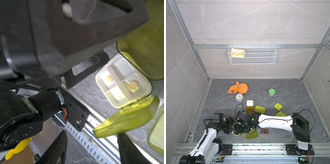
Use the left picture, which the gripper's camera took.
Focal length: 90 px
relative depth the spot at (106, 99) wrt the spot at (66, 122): -4 inches
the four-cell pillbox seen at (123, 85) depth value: 5 inches
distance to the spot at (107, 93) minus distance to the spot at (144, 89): 1 inch
